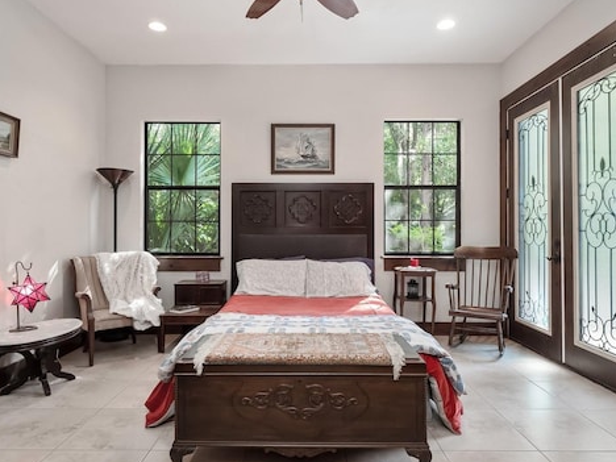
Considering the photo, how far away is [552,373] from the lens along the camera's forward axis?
3.59 m

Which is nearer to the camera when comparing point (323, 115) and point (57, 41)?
point (57, 41)

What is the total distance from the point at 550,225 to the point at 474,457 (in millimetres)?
2480

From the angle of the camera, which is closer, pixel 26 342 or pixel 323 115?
pixel 26 342

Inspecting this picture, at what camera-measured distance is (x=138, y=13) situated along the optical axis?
3702 mm

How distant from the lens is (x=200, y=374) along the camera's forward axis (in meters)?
2.04

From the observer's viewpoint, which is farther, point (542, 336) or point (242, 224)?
point (242, 224)

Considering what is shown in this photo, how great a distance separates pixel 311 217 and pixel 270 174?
0.70 meters

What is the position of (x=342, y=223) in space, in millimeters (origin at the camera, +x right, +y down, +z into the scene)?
(402, -92, 4885)

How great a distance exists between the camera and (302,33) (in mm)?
4078

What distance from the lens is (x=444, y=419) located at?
2620 millimetres

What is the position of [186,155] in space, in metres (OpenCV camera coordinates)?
(-1.46, -0.90, 5.05)

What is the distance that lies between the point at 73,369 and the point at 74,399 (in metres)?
0.78

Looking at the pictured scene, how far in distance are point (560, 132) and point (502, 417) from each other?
99.6 inches

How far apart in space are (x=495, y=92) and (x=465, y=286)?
7.44 ft

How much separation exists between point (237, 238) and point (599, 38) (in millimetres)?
3804

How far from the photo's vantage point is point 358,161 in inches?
194

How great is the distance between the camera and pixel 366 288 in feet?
13.9

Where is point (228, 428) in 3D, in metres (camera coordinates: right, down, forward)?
(-0.39, 0.96, 2.07)

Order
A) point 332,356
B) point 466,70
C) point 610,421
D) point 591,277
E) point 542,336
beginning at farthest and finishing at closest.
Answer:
point 466,70 > point 542,336 > point 591,277 > point 610,421 > point 332,356

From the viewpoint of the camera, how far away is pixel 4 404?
2934 millimetres

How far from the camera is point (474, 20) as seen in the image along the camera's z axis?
3844 millimetres

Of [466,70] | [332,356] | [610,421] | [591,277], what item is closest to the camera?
[332,356]
